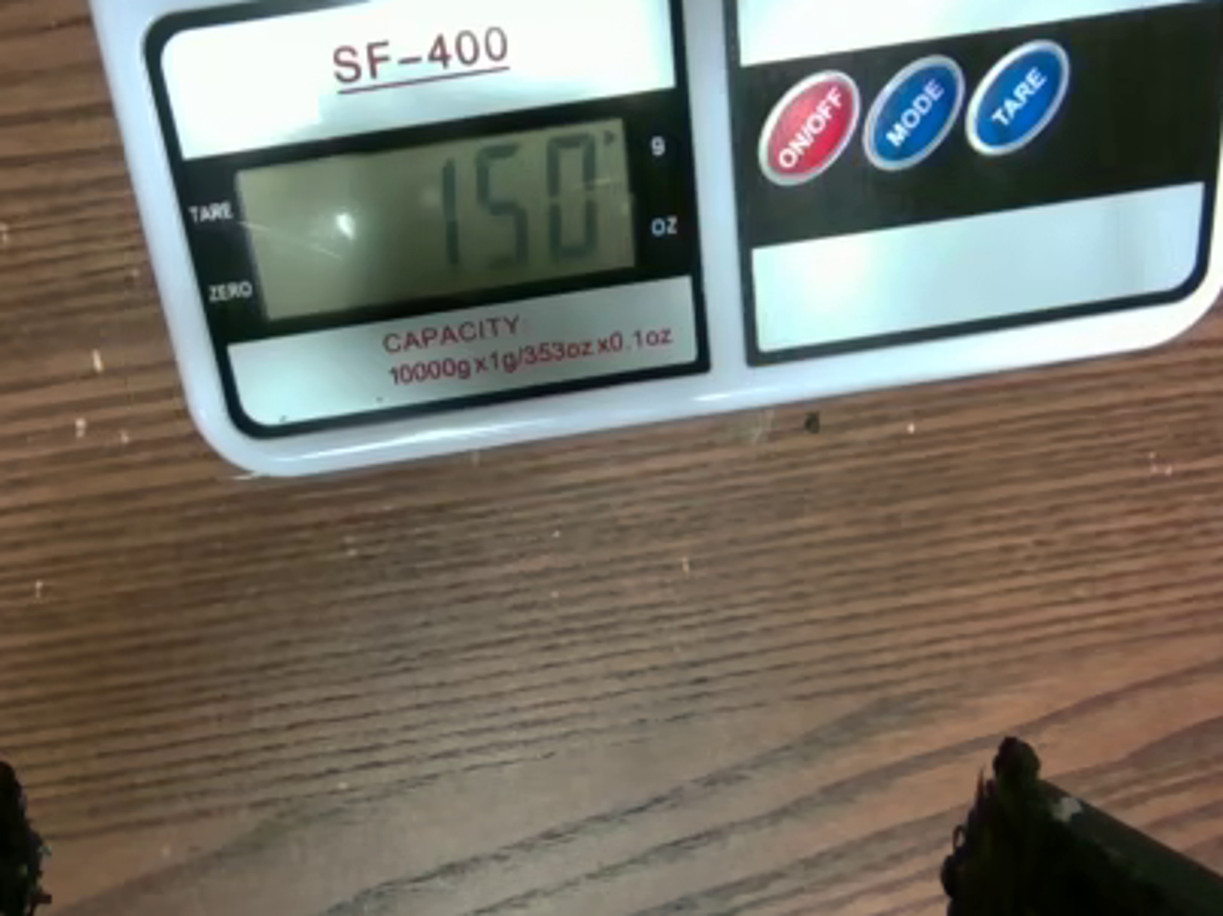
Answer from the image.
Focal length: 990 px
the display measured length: 5.1 centimeters
